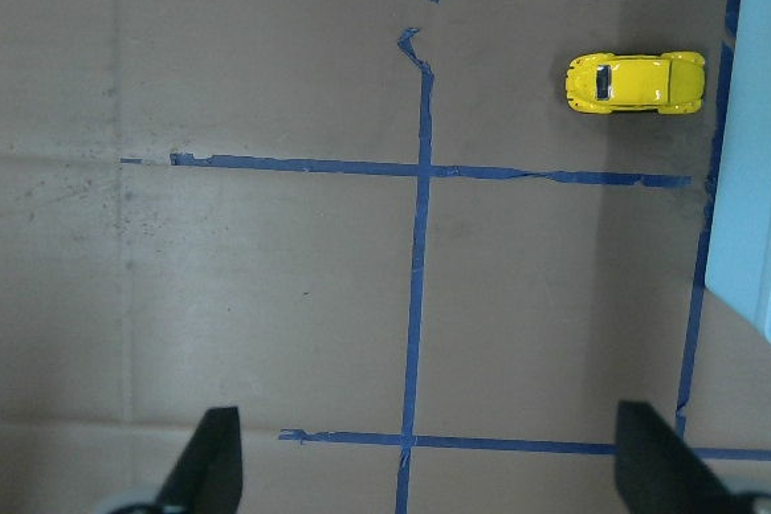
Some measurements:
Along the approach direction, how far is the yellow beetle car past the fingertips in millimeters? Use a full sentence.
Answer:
Along the gripper's pointing direction, the yellow beetle car lies ahead of the fingertips by 316 millimetres.
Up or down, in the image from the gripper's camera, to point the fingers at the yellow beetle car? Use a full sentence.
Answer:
For pointing at the yellow beetle car, the required shift in the wrist image is up.
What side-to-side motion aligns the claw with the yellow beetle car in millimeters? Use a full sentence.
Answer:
Compared with the fingertips, the yellow beetle car sits off to the side by 160 millimetres to the right.
